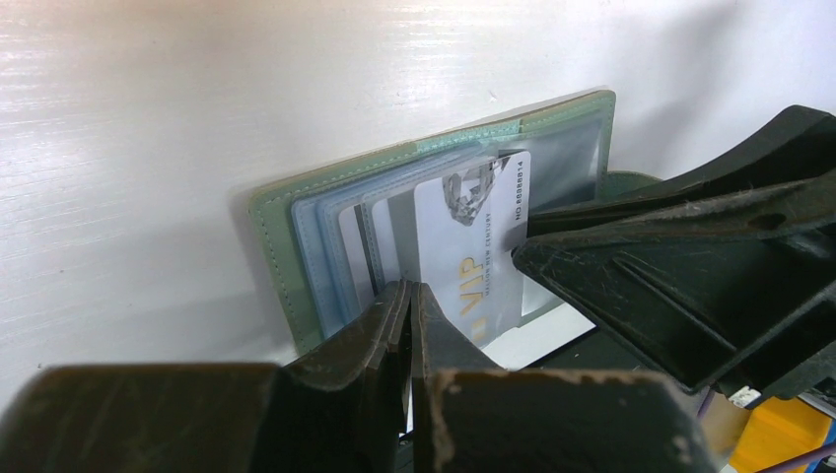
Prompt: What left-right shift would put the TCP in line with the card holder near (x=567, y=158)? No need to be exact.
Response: right by 7 cm

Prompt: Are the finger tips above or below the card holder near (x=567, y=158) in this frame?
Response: below

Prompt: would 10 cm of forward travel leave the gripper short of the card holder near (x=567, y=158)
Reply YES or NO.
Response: NO

